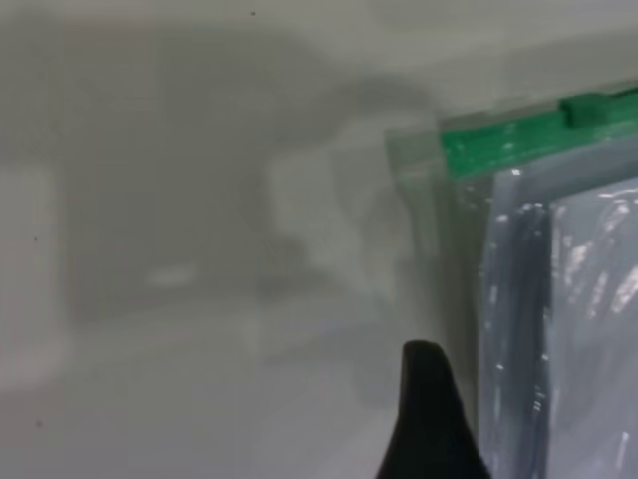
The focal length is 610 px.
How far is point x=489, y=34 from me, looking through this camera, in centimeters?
17.0cm
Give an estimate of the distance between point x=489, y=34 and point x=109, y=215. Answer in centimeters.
11.2cm
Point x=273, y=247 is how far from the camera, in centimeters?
15.8cm
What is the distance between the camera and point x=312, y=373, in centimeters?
16.7cm
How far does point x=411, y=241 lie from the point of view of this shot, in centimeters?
17.5cm
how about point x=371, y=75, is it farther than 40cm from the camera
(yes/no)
No
